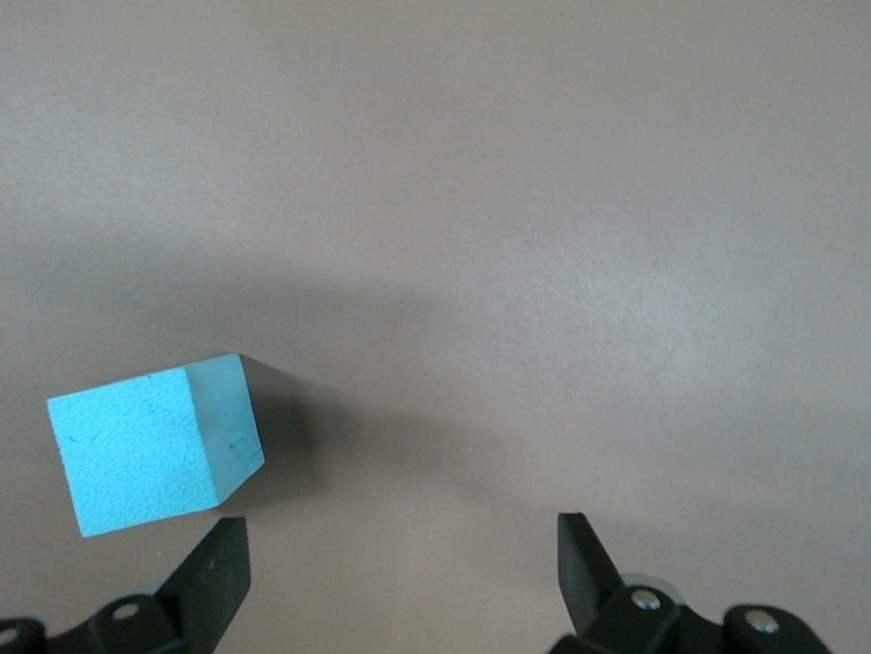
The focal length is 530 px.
**Question:** Robot, how far are your fingertips from the blue block located at [157, 443]?
**Answer:** 116 millimetres.

